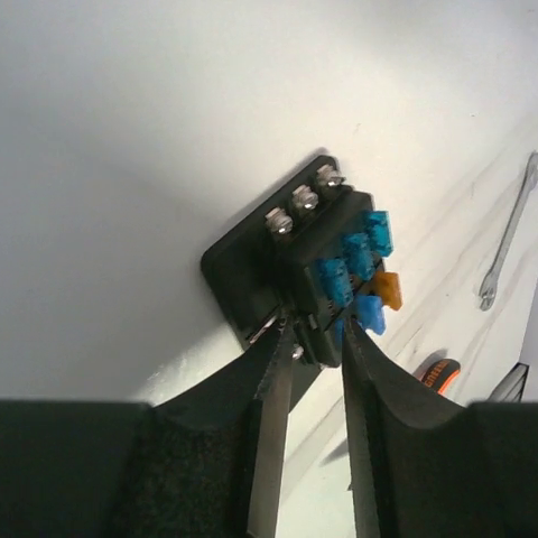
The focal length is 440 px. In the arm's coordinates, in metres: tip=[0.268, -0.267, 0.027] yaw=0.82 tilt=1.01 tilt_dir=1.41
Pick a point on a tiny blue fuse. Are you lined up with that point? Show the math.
Tiny blue fuse: pixel (370, 314)
Going straight down, the gripper lands at: (281, 316)
Offset right in the image ≈ 0.034 m
Offset up in the image ≈ -0.008 m
Image right, in the arm's axes = (cos(yaw), sin(yaw)) = (cos(0.82), sin(0.82)) = (0.682, 0.731)
Image up, in the arm's axes = (-sin(yaw), cos(yaw)) = (-0.731, 0.682)
Move = offset right · image right + offset up · image up = 0.034 · (0.682, 0.731) + (-0.008) · (-0.731, 0.682) = (0.029, 0.019) m
Goal = tip + move = (0.268, -0.267) + (0.029, 0.019) = (0.297, -0.248) m
Length of the move = √(0.029² + 0.019²) = 0.035 m
Lined up (within 0.02 m)? 0.035 ≥ 0.02, so no
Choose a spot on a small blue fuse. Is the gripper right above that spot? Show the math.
Small blue fuse: pixel (333, 269)
Going straight down, the gripper lands at: (281, 316)
Offset right in the image ≈ 0.009 m
Offset up in the image ≈ 0.018 m
Image right, in the arm's axes = (cos(yaw), sin(yaw)) = (cos(0.82), sin(0.82)) = (0.682, 0.731)
Image up, in the arm's axes = (-sin(yaw), cos(yaw)) = (-0.731, 0.682)
Move = offset right · image right + offset up · image up = 0.009 · (0.682, 0.731) + 0.018 · (-0.731, 0.682) = (-0.007, 0.019) m
Goal = tip + move = (0.268, -0.267) + (-0.007, 0.019) = (0.261, -0.248) m
Length of the move = √((-0.007)² + 0.019²) = 0.02025 m
Lined up (within 0.02 m)? 0.02025 ≥ 0.02, so no
